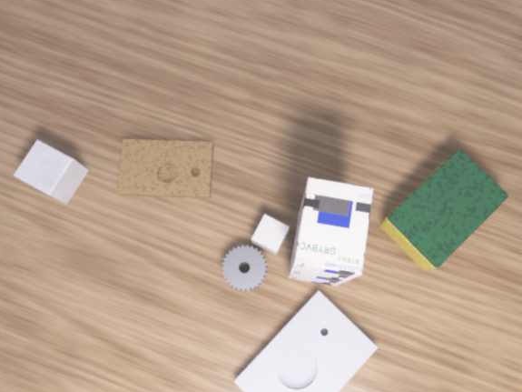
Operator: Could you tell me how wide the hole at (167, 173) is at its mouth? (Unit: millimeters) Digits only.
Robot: 19
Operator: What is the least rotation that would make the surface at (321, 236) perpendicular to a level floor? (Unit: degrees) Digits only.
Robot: 90
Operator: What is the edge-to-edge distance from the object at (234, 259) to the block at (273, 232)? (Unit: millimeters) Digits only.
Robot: 5
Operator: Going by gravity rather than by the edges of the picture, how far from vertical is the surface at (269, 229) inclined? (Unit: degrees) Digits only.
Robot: 90
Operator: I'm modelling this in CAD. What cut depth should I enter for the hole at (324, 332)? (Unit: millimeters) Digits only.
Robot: 12
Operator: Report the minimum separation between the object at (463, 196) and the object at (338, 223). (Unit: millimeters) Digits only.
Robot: 34
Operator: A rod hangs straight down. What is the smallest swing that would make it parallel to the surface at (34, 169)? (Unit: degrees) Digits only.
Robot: 90
